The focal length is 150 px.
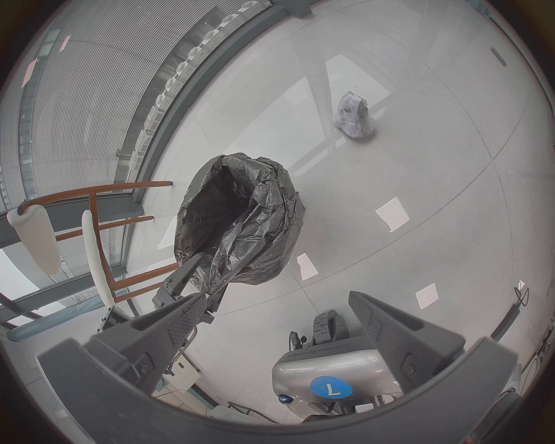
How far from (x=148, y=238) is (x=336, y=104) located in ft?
4.270

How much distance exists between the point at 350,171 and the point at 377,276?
0.303 meters

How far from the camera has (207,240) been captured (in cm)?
28.1

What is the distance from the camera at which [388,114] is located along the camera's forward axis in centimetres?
27.9

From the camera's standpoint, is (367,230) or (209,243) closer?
(209,243)

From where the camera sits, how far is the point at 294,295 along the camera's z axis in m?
0.481

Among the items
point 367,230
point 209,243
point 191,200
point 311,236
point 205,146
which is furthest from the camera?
point 205,146

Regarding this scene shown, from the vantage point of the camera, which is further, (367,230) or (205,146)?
(205,146)

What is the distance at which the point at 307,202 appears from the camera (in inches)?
16.57

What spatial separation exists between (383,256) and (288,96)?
54.7 cm

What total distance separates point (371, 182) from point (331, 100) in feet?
0.843

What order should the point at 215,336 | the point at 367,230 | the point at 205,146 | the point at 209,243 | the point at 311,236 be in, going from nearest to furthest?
the point at 209,243 < the point at 367,230 < the point at 311,236 < the point at 205,146 < the point at 215,336

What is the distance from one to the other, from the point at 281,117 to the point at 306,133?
3.85 inches

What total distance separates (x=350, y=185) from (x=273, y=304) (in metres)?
0.489

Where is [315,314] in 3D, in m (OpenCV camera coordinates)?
(0.137, 0.316, 0.461)

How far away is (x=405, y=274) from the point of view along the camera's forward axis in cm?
32.8

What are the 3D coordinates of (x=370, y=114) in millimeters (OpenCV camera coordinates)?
(252, -291, 299)

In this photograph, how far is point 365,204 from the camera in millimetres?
353

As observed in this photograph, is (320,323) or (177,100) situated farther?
(177,100)

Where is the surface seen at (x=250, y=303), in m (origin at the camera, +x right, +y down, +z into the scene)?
(-0.111, 0.338, 0.574)

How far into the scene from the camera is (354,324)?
0.407 meters

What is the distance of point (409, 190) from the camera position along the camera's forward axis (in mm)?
297

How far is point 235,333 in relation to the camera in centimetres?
66.6
